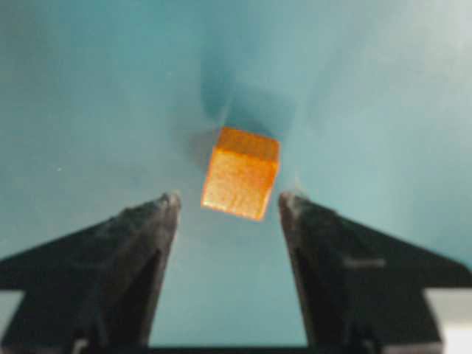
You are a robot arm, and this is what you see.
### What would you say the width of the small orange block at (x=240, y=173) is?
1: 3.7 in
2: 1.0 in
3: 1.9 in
2

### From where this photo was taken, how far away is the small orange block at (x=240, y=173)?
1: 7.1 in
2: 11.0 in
1

